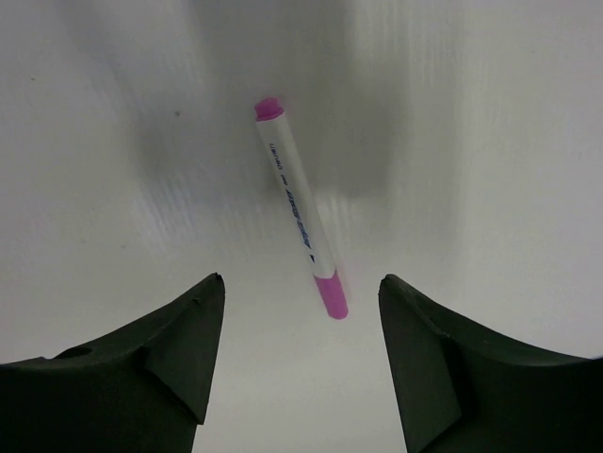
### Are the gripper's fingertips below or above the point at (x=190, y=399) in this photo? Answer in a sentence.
In the photo, the gripper's fingertips are above the point at (x=190, y=399).

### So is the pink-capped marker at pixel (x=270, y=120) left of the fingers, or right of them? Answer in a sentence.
With respect to the fingers, the pink-capped marker at pixel (x=270, y=120) is located on the left.

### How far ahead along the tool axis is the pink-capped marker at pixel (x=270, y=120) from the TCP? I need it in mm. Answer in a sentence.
In the gripper's forward direction, the gap from the tips to the pink-capped marker at pixel (x=270, y=120) measures 62 millimetres.

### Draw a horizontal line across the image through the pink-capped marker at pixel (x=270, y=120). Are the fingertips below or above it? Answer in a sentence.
The fingertips appear below the pink-capped marker at pixel (x=270, y=120) in the image.

